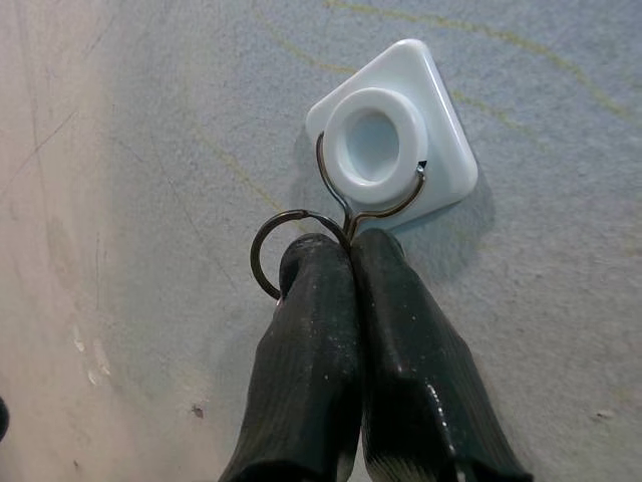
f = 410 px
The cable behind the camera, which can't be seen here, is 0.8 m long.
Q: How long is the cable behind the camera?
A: 0.8 m
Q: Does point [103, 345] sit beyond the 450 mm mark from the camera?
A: No.
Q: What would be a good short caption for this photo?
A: Gripper at a metal ring
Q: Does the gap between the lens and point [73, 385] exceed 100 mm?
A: Yes.
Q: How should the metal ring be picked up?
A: Pinch it gently by its rim
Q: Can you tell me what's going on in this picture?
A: Two dark gripper fingers are close to a metal ring and a bent wire that is attached to a white plastic piece on a pale, scuffed surface.
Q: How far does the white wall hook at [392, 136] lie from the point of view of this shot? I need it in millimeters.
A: ~101 mm.
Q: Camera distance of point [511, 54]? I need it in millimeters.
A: ~86 mm.
